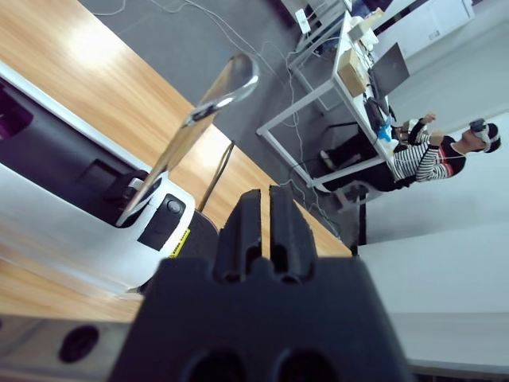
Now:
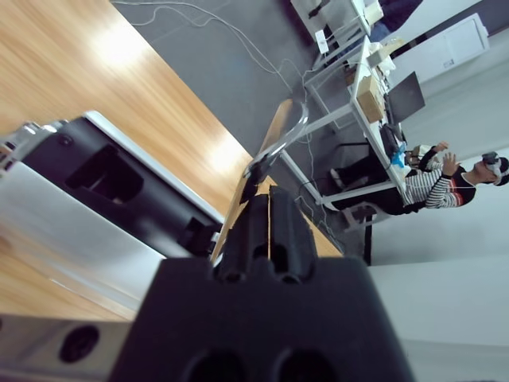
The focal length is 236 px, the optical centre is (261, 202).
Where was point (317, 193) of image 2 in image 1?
[307, 176]
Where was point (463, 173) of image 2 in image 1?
[452, 143]
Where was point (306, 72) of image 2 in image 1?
[289, 54]
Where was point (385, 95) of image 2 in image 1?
[369, 70]
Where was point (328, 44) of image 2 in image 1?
[310, 23]
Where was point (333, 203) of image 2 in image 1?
[324, 184]
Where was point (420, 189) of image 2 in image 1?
[410, 163]
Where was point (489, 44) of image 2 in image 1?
[474, 12]
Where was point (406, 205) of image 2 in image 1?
[397, 181]
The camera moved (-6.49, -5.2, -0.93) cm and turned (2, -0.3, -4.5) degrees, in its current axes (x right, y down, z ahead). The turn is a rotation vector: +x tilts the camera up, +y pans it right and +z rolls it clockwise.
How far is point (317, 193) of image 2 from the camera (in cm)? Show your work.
In image 1: (307, 176)
Lens distortion: small
Corrected for the turn = (307, 176) rotated by (-2, 0.3, 4.5) degrees = (310, 188)
Shift in x = 310 - 317 = -7 px, too small to triangulate
Estimated depth ≈ 221.5 cm
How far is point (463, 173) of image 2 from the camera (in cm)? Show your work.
In image 1: (452, 143)
Lens distortion: small
Corrected for the turn = (452, 143) rotated by (-2, 0.3, 4.5) degrees = (456, 167)
Shift in x = 456 - 463 = -7 px, too small to triangulate
Estimated depth ≈ 190.6 cm
